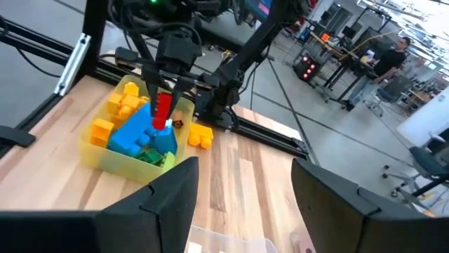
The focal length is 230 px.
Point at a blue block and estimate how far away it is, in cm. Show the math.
Location: (131, 137)
Opposite edges: (125, 122), (147, 145)
Size in pixels = sqrt((147 - 125)^2 + (145 - 122)^2) = 32 px
Actual size ≈ 6.0 cm
Depth = focal length * actual size / size in pixels = 230 * 6.0 / 32 = 43.1 cm
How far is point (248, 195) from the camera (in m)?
0.558
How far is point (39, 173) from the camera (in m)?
0.368
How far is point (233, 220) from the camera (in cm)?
48.5
